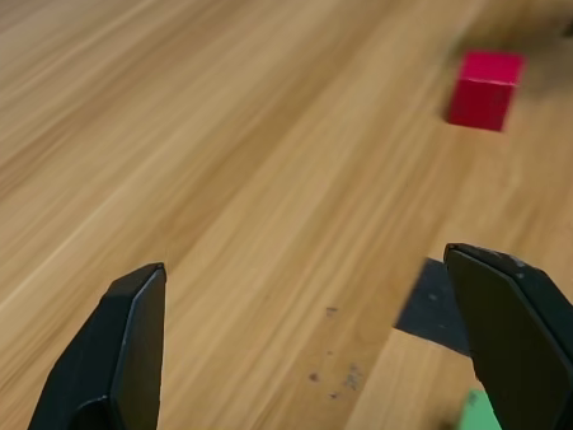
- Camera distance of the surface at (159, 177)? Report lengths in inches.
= 14.4
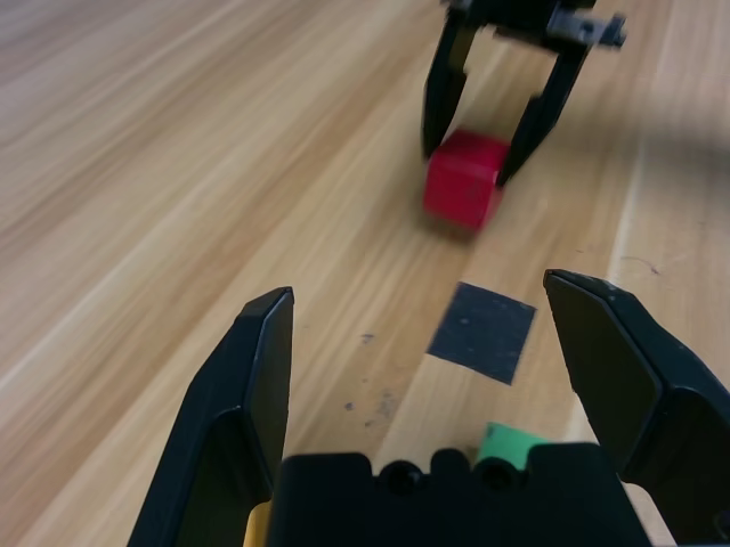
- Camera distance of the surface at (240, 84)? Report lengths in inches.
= 16.7
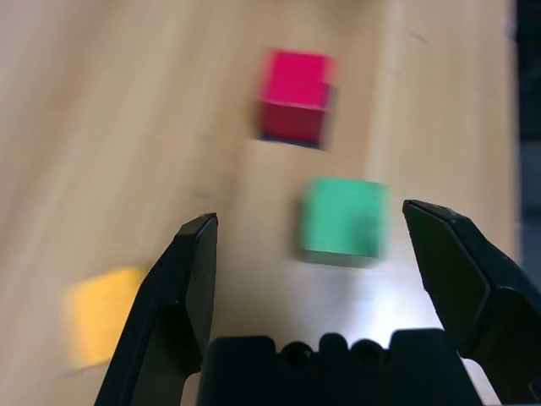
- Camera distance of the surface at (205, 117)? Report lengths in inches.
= 9.1
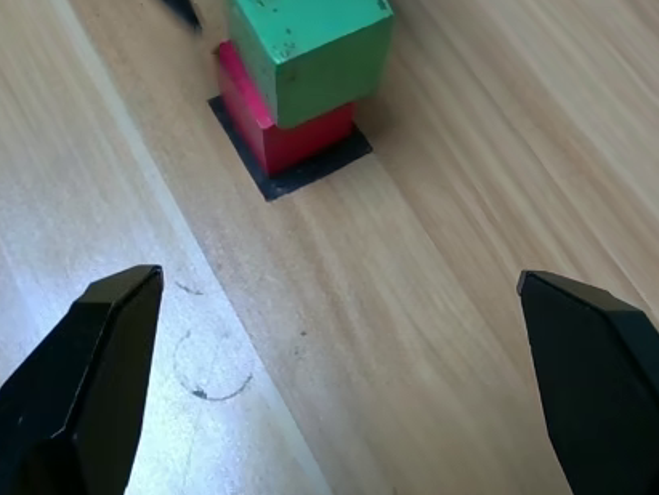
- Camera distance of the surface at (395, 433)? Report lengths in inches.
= 8.8
